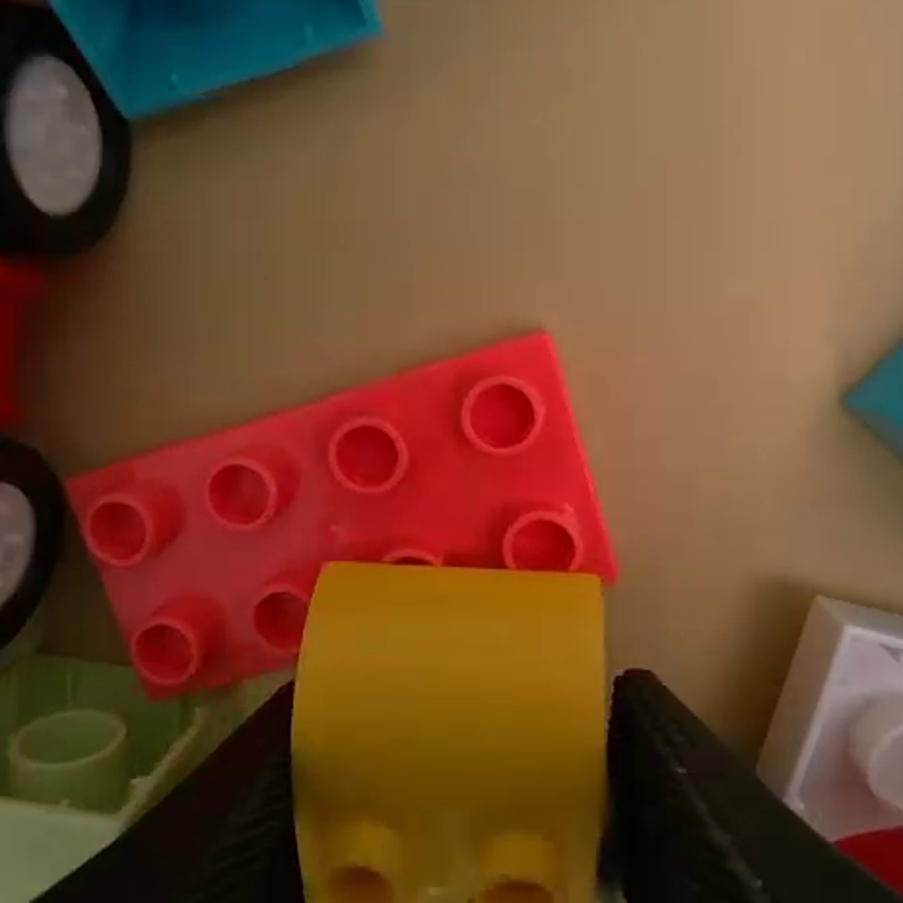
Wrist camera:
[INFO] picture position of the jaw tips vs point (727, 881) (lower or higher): higher
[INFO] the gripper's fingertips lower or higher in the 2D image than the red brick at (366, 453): lower
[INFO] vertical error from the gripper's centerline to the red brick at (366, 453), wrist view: up: 0.032 metres
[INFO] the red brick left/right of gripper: left
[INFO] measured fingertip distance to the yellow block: 0.020 metres
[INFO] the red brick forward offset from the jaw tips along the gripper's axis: 0.010 metres
